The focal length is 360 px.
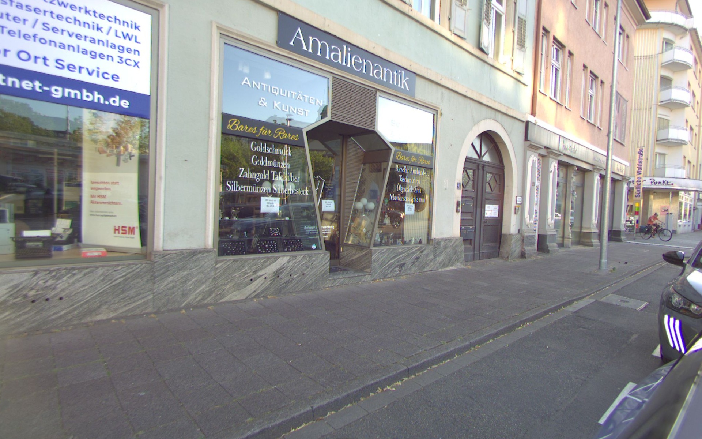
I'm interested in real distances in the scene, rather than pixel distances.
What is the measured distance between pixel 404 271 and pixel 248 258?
3.29m

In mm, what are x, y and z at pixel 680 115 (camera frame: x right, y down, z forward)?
(28715, -8226, 31139)

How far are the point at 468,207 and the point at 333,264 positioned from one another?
159 inches

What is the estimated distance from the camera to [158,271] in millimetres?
4091

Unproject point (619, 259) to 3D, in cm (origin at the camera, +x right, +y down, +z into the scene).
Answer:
(785, 122, 1044)

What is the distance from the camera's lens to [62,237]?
4.26 metres

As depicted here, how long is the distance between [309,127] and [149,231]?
2592mm

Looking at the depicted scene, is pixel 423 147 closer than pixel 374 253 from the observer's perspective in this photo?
No

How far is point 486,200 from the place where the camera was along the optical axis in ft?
31.5

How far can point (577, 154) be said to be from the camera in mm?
13173

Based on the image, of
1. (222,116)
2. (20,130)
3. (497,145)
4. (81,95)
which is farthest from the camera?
(20,130)

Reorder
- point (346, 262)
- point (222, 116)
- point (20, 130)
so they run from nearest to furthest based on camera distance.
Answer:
point (222, 116), point (346, 262), point (20, 130)

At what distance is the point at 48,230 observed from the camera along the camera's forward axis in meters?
4.29

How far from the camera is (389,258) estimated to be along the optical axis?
6.66 m

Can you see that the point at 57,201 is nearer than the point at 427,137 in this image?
Yes

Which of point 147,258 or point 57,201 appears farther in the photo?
point 57,201

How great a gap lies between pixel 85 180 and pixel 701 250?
707cm

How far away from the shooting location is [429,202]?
7.71 metres

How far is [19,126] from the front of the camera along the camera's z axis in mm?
10055

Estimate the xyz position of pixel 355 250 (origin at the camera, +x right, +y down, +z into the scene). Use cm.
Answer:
(17, 62, 677)

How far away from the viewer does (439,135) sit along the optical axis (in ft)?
24.9

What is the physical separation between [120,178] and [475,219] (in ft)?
25.5

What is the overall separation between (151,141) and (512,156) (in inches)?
354
